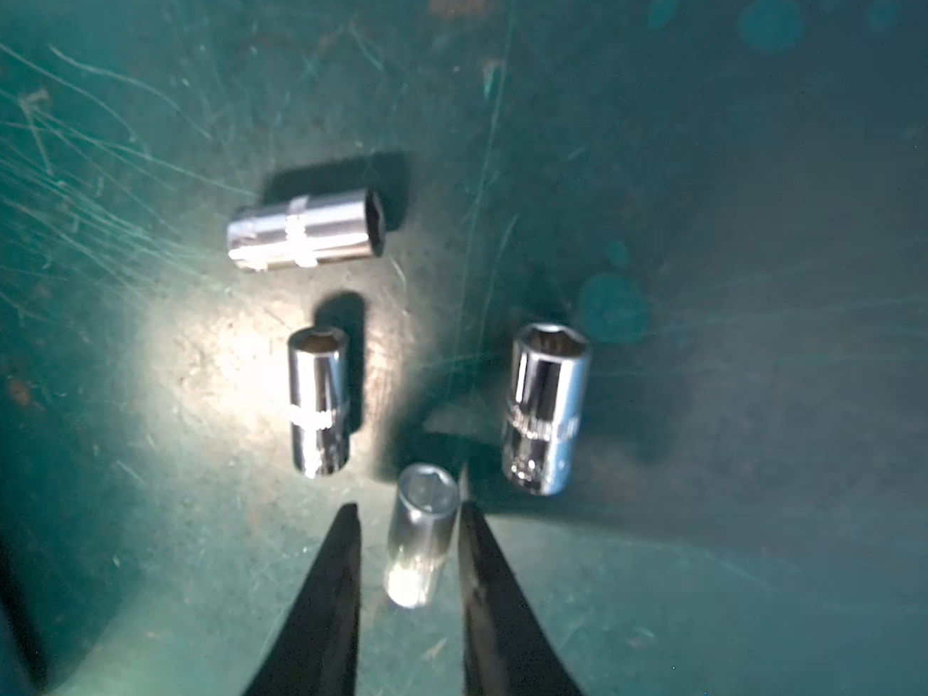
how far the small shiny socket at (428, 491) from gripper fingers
Close to 13 mm.
